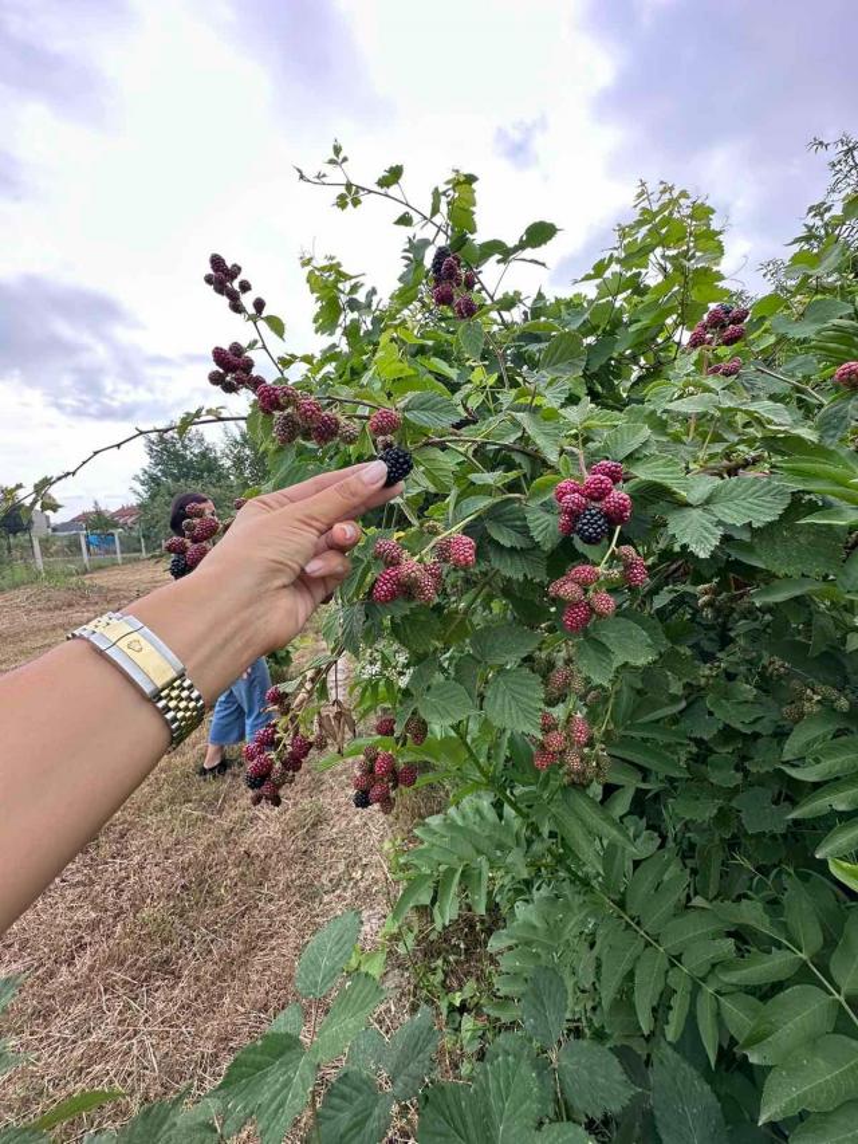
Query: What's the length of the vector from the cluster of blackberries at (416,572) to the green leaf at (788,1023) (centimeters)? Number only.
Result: 35.5
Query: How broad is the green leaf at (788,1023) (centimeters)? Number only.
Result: 3.3
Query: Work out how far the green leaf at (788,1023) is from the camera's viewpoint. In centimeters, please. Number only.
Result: 41.7
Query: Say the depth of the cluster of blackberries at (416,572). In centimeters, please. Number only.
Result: 39.8
